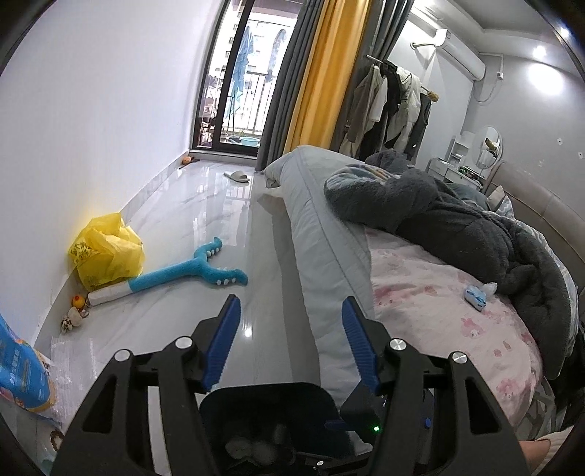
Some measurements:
Prompt: The bed near (421, 293) and point (316, 55): which is further from the camera?
Response: Point (316, 55) is farther.

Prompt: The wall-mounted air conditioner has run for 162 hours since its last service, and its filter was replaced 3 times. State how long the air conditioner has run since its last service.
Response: It has run for 162 hours since its last service.

Prompt: which of the spot near (271, 395) and the yellow bag near (106, 253) does the camera see from farther away
Response: The yellow bag is further.

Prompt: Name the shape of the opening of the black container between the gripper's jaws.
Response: Round

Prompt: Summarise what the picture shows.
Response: A black gripper is in the foreground of a bedroom with an unmade bed, a yellow plastic bag and a blue-and-white long-handled object on the floor, and clothes hanging near yellow and grey curtains.

Prompt: quick q: the spot near (190, 271) farther from cam than point (246, 360)? Answer yes or no.
Response: Yes

Prompt: Is the small blue-and-white wrapper near (475, 297) nearer the camera than point (420, 137) is? Answer yes or no.
Response: Yes

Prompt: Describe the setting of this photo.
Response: It is a bedroom with a glossy, light-coloured tiled floor.

